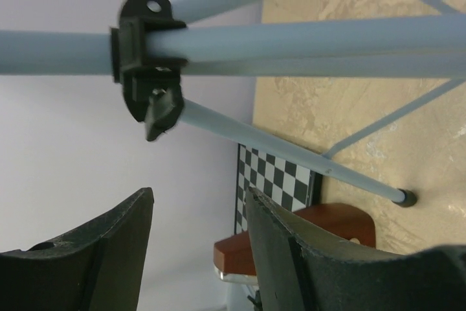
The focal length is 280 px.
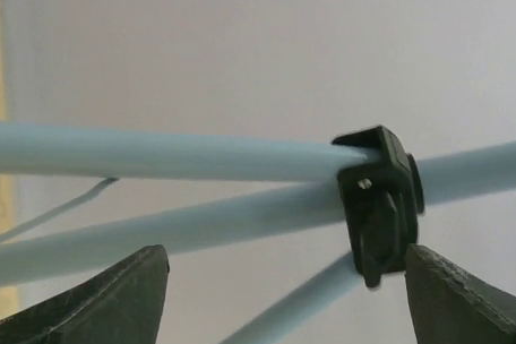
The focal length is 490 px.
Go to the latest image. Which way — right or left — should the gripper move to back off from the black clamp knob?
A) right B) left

B)

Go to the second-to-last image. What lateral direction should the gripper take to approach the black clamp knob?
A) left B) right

A)

